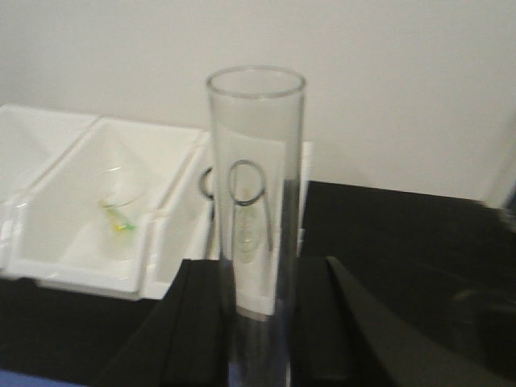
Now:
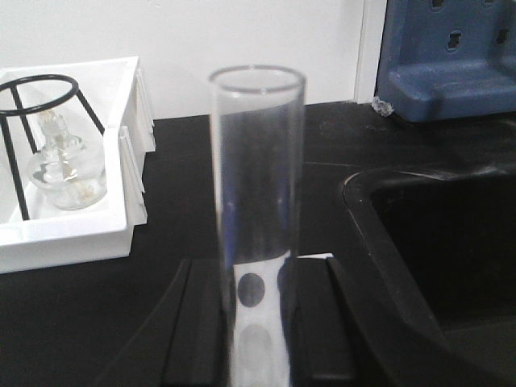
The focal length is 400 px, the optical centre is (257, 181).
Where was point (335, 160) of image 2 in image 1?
[452, 269]
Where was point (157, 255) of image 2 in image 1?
hidden
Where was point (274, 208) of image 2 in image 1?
moved
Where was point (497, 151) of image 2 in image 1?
out of view
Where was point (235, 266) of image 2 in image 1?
moved
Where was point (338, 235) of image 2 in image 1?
hidden
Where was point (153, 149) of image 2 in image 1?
hidden
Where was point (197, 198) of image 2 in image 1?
hidden
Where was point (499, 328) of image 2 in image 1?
out of view
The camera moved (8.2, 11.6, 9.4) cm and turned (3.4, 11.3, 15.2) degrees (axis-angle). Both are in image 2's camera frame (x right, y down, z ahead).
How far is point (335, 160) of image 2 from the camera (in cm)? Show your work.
Match in image 1: (452, 269)
Lens distortion: small
With the camera's turn undone = (452, 269) rotated by (-3.4, -11.3, -15.2) degrees = (382, 245)
Parallax in y = 245 - 160 = 85 px
Pixels from centre = 245 - 181 = 64 px
Depth = (focal length × move down - pixels from centre × move ahead) / parallax = (400 × 11.6 - 64 × 9.4) / 85 = (4640 - 601.6) / 85 = 4038.4 / 85 = 47.5 cm
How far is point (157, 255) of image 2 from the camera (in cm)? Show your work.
Match in image 1: hidden, so can't triangulate
Depth ≈ 36.4 cm
